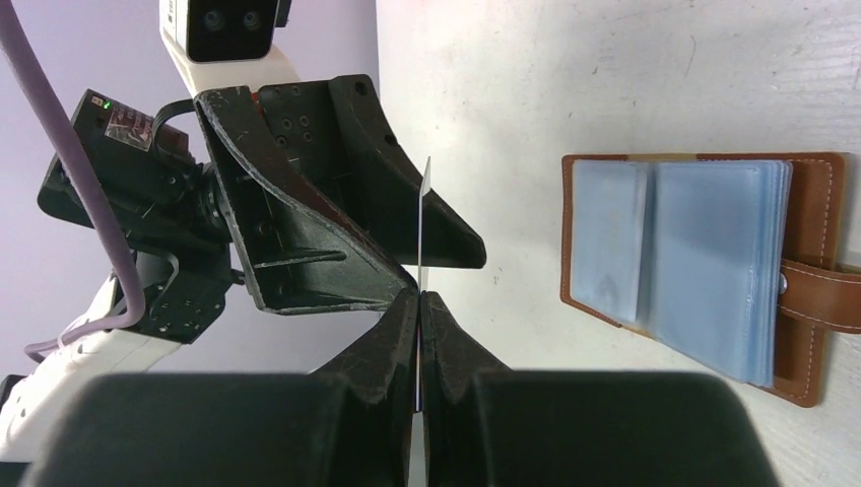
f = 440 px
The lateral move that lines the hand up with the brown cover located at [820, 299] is 148 mm right.
